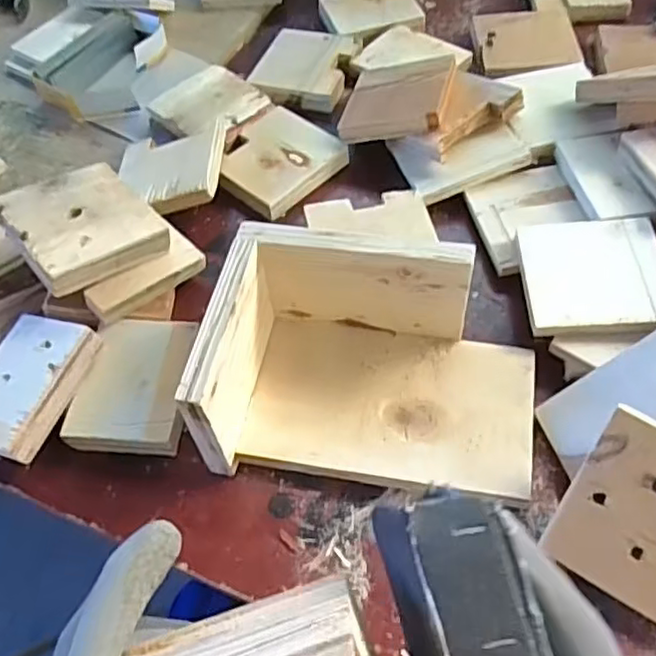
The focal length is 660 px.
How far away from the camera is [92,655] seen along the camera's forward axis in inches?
8.92

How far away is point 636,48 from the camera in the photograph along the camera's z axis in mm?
581

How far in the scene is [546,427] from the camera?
40.4 cm

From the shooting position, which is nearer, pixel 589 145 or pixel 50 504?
pixel 50 504

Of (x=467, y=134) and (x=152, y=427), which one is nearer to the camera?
(x=152, y=427)

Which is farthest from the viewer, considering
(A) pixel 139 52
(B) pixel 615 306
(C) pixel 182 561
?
(A) pixel 139 52

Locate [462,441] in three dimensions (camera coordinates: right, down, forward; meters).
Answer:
(0.081, 0.068, 0.396)

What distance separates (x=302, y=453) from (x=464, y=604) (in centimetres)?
19.5

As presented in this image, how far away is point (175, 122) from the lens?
569mm

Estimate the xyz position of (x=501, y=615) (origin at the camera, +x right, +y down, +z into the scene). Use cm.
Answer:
(5.7, 9.5, 21.7)

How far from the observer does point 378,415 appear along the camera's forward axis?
0.411 m

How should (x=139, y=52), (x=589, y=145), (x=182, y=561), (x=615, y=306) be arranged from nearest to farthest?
(x=182, y=561)
(x=615, y=306)
(x=589, y=145)
(x=139, y=52)

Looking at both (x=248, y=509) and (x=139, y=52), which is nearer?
(x=248, y=509)

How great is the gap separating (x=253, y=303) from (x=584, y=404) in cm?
20.9

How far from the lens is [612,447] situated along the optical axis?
34.7 centimetres

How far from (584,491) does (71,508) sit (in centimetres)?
30.0

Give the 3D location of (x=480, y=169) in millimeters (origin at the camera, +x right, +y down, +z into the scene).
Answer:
(119, -123, 512)

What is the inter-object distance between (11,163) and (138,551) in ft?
1.530

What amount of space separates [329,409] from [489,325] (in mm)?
132

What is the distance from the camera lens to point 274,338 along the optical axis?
0.450 m

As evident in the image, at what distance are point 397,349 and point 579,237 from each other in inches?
5.92

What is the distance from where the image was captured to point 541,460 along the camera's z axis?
0.400 metres

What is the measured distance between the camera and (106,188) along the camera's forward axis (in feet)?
1.564
